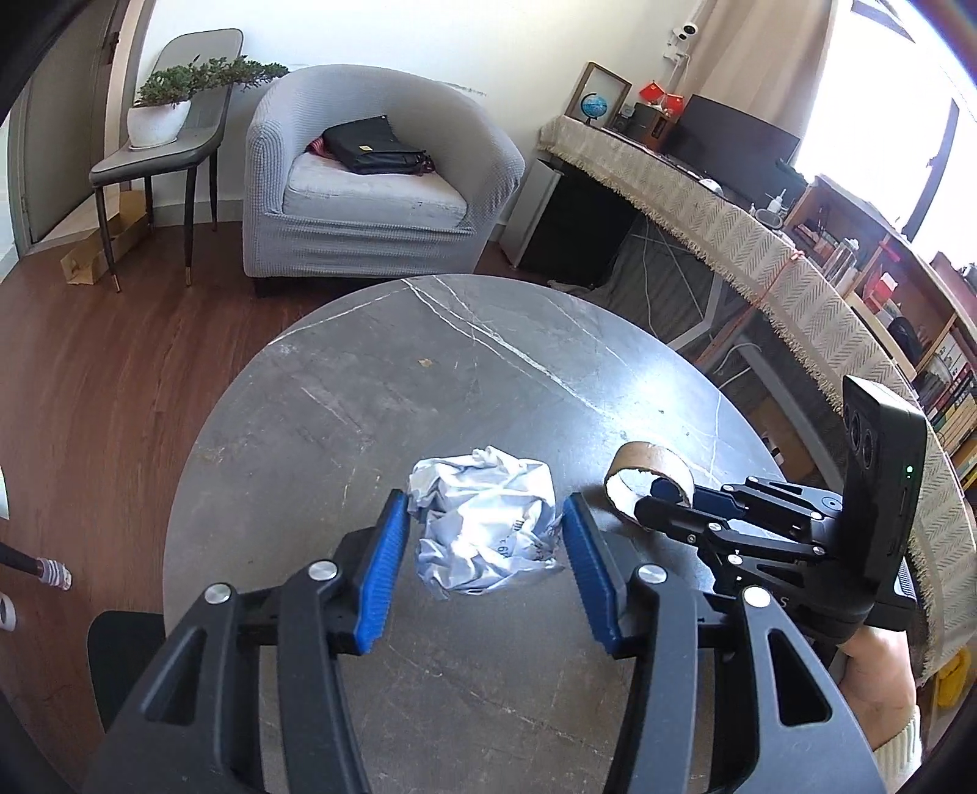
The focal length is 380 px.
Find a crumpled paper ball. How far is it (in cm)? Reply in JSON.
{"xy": [486, 526], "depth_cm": 10.6}
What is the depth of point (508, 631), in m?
0.138
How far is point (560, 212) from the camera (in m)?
1.341
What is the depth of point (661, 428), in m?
0.269
